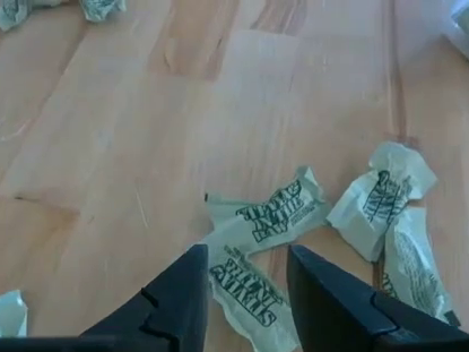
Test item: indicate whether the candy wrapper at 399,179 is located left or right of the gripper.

right

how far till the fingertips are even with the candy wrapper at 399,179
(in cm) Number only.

6.4

